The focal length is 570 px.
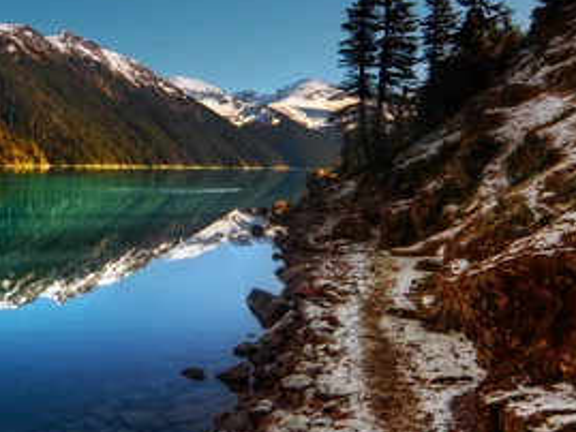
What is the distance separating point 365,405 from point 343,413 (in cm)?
58

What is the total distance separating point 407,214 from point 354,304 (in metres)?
9.62

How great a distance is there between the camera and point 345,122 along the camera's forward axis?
48.6 meters

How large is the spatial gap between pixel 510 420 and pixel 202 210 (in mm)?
68788

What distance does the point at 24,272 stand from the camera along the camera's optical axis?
31.1m

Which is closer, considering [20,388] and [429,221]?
[20,388]

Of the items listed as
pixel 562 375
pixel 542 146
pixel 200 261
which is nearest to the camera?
pixel 562 375

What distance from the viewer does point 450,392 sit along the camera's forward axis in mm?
12850

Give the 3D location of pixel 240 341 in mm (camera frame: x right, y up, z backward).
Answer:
(-1952, -4776, -22058)

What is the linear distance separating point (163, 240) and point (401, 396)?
122 feet

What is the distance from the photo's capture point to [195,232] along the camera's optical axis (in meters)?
54.3

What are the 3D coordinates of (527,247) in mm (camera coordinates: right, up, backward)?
(5248, -651, -13928)

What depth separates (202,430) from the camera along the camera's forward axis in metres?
14.3

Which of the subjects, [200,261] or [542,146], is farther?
[200,261]

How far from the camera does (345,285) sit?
2277 cm

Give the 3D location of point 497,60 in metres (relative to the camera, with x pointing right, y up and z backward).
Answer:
(14.13, 10.89, -41.73)

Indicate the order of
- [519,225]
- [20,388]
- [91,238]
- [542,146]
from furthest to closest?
1. [91,238]
2. [542,146]
3. [519,225]
4. [20,388]

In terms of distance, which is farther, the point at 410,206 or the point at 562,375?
the point at 410,206

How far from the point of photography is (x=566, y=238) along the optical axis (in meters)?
13.1

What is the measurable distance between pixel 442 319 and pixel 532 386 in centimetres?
564

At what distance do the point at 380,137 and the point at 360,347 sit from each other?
2942 cm

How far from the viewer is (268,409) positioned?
43.9 feet

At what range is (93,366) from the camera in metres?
18.1
